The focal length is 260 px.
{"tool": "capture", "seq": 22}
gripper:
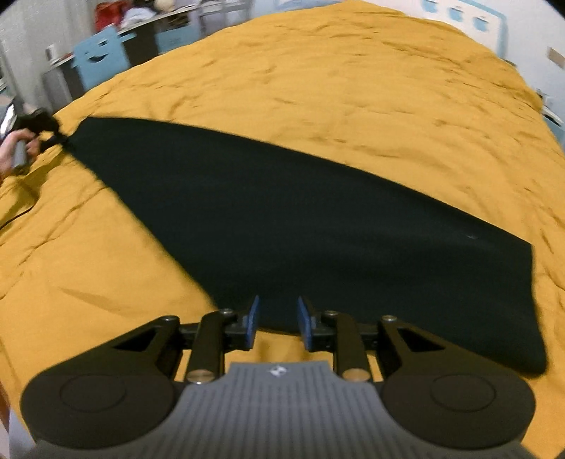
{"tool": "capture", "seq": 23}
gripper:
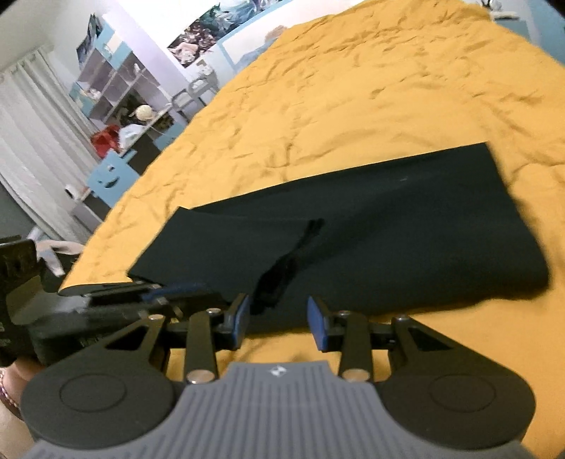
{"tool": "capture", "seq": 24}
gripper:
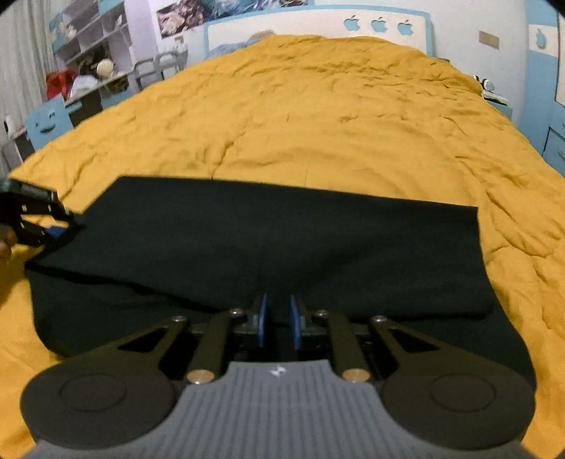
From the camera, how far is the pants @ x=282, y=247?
~16.7 cm
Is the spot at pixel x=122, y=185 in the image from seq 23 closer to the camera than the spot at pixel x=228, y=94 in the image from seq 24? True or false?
false
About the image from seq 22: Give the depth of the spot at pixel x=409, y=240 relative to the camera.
~24.8 cm
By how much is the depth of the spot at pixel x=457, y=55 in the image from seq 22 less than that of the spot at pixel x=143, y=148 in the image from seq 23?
134.4 cm
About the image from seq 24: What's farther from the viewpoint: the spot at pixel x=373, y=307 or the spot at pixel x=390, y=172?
the spot at pixel x=390, y=172
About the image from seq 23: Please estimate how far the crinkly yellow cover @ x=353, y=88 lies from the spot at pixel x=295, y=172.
~30.7 cm
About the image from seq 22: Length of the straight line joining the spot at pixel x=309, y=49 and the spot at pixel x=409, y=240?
~81.9 cm
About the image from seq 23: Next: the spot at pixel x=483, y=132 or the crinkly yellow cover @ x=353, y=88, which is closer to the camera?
the spot at pixel x=483, y=132
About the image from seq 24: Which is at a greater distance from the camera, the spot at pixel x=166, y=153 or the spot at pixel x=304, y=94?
the spot at pixel x=304, y=94
